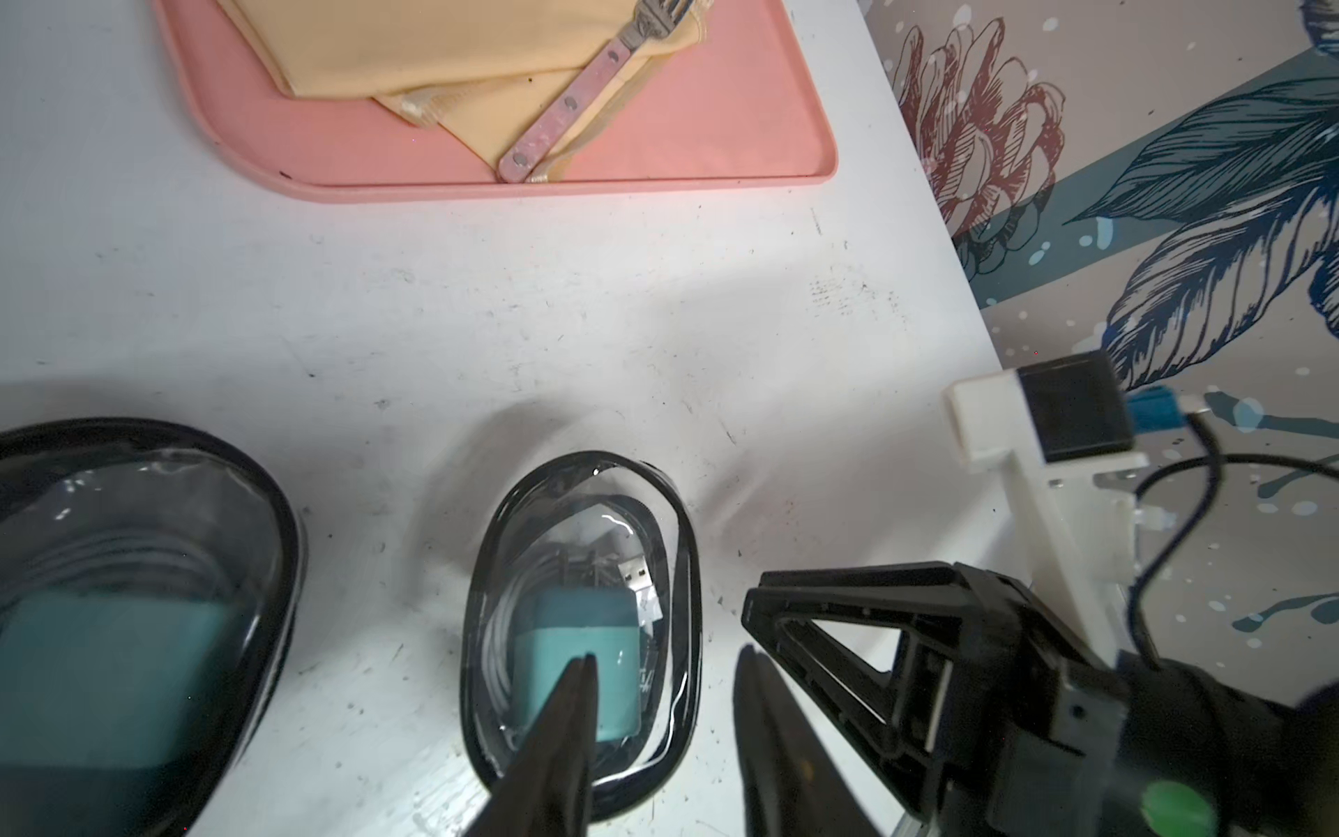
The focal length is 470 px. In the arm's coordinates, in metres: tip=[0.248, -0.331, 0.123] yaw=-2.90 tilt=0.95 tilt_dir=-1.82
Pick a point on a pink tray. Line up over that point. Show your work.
Pink tray: at (722, 123)
Where the gripper would land: (510, 630)
Error right in the picture ≈ 0.107 m
Error up in the picture ≈ 0.290 m
Picture right, in the arm's axes = (cos(yaw), sin(yaw)) = (cos(-2.90), sin(-2.90)) = (-0.971, -0.239)
Picture up, in the arm's axes = (-sin(yaw), cos(yaw)) = (0.239, -0.971)
Move = error right × picture right + error up × picture up = 0.107 × (-0.971, -0.239) + 0.290 × (0.239, -0.971) = (-0.035, -0.307) m
New position = tip + move = (0.248, -0.331) + (-0.035, -0.307) = (0.213, -0.638) m
Distance to move = √((-0.035)² + (-0.307)²) = 0.309 m
Lined up before moving (within 0.02 m)? 0.309 ≥ 0.02, so no
